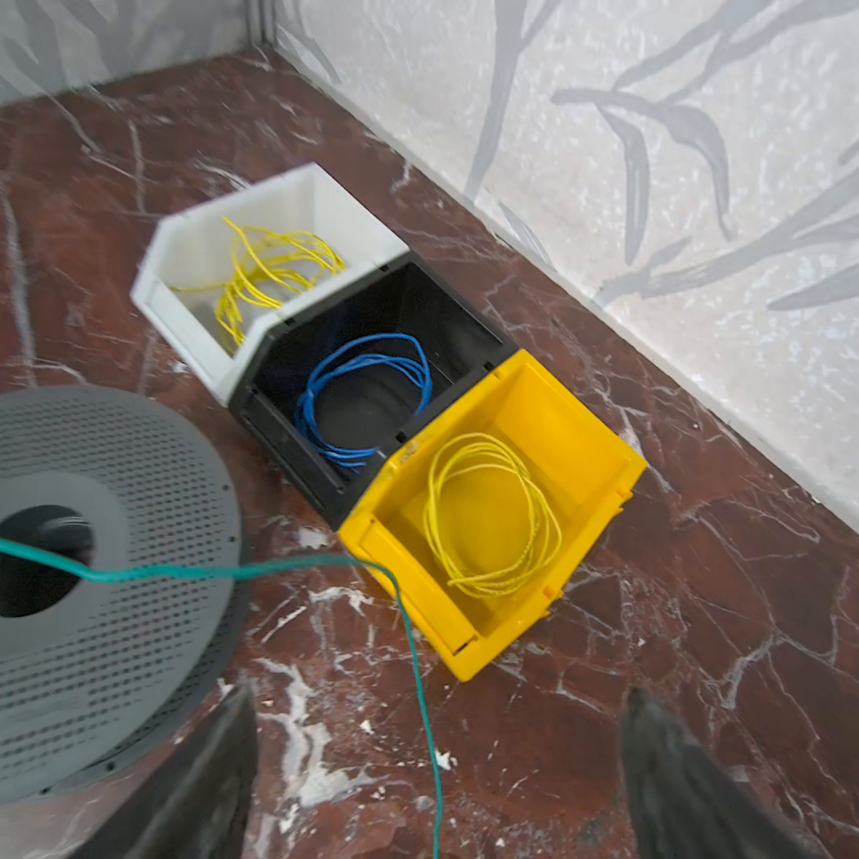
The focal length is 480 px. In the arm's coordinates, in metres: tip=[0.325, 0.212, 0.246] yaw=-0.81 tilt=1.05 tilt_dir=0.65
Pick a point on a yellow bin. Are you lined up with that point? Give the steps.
Yellow bin: pixel (519, 406)
Going straight down, the gripper lands at: (356, 748)
Error right in the picture ≈ 0.110 m
Error up in the picture ≈ 0.216 m
Picture right, in the arm's axes = (cos(yaw), sin(yaw)) = (cos(-0.81), sin(-0.81)) = (0.689, -0.724)
Picture up, in the arm's axes = (-sin(yaw), cos(yaw)) = (0.724, 0.689)
Move = error right × picture right + error up × picture up = 0.110 × (0.689, -0.724) + 0.216 × (0.724, 0.689) = (0.232, 0.069) m
Target = tip + move = (0.325, 0.212) + (0.232, 0.069) = (0.557, 0.281) m
Length of the move = √(0.232² + 0.069²) = 0.242 m
Lined up (within 0.02 m)? 0.242 ≥ 0.02, so no
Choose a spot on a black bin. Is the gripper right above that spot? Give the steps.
Black bin: pixel (400, 299)
Going straight down, the gripper lands at: (356, 748)
Error right in the picture ≈ 0.012 m
Error up in the picture ≈ 0.307 m
Picture right, in the arm's axes = (cos(yaw), sin(yaw)) = (cos(-0.81), sin(-0.81)) = (0.689, -0.724)
Picture up, in the arm's axes = (-sin(yaw), cos(yaw)) = (0.724, 0.689)
Move = error right × picture right + error up × picture up = 0.012 × (0.689, -0.724) + 0.307 × (0.724, 0.689) = (0.231, 0.203) m
Target = tip + move = (0.325, 0.212) + (0.231, 0.203) = (0.556, 0.415) m
Length of the move = √(0.231² + 0.203²) = 0.308 m
Lined up (within 0.02 m)? 0.308 ≥ 0.02, so no
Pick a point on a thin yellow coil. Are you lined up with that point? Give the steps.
Thin yellow coil: pixel (275, 252)
Going straight down, the gripper lands at: (356, 748)
Error right in the picture ≈ -0.099 m
Error up in the picture ≈ 0.353 m
Picture right, in the arm's axes = (cos(yaw), sin(yaw)) = (cos(-0.81), sin(-0.81)) = (0.689, -0.724)
Picture up, in the arm's axes = (-sin(yaw), cos(yaw)) = (0.724, 0.689)
Move = error right × picture right + error up × picture up = -0.099 × (0.689, -0.724) + 0.353 × (0.724, 0.689) = (0.187, 0.315) m
Target = tip + move = (0.325, 0.212) + (0.187, 0.315) = (0.512, 0.527) m
Length of the move = √(0.187² + 0.315²) = 0.366 m
Lined up (within 0.02 m)? 0.366 ≥ 0.02, so no
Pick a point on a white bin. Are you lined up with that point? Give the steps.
White bin: pixel (295, 201)
Going straight down, the gripper lands at: (356, 748)
Error right in the picture ≈ -0.085 m
Error up in the picture ≈ 0.381 m
Picture right, in the arm's axes = (cos(yaw), sin(yaw)) = (cos(-0.81), sin(-0.81)) = (0.689, -0.724)
Picture up, in the arm's axes = (-sin(yaw), cos(yaw)) = (0.724, 0.689)
Move = error right × picture right + error up × picture up = -0.085 × (0.689, -0.724) + 0.381 × (0.724, 0.689) = (0.217, 0.324) m
Target = tip + move = (0.325, 0.212) + (0.217, 0.324) = (0.542, 0.536) m
Length of the move = √(0.217² + 0.324²) = 0.390 m
Lined up (within 0.02 m)? 0.390 ≥ 0.02, so no
